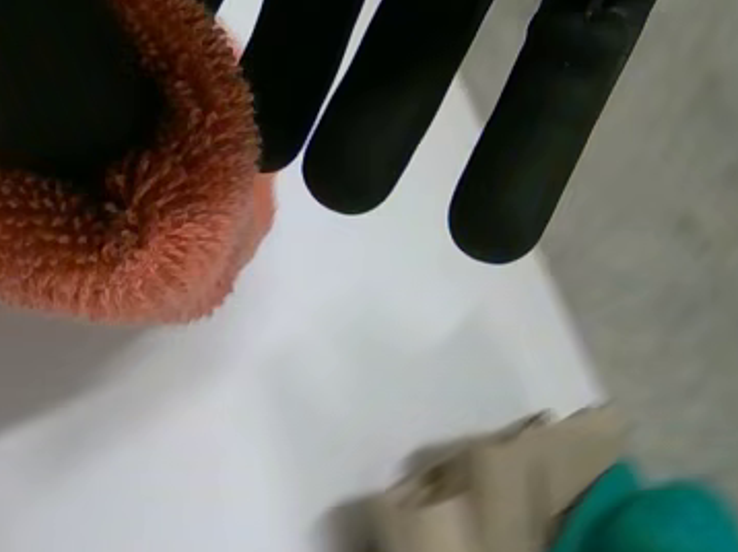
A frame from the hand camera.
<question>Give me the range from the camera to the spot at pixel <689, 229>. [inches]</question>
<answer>approximately 24.9 in</answer>
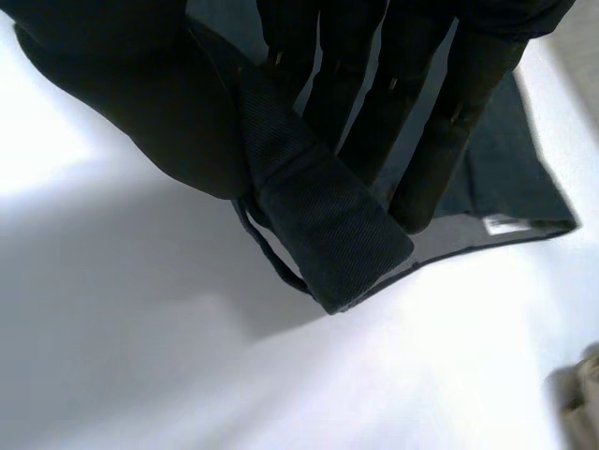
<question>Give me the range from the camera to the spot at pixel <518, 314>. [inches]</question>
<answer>approximately 11.3 in</answer>
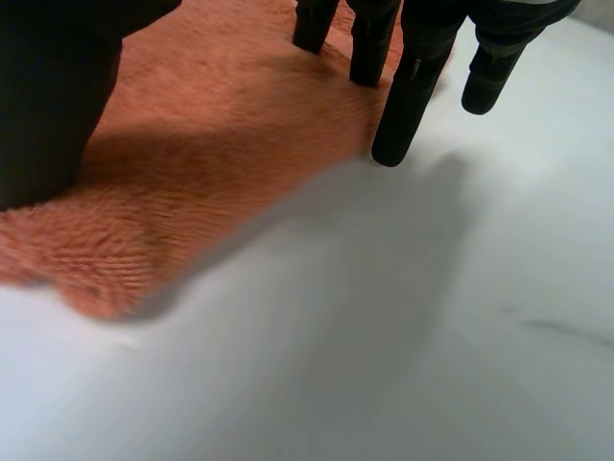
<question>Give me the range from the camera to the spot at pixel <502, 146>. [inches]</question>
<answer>approximately 7.9 in</answer>
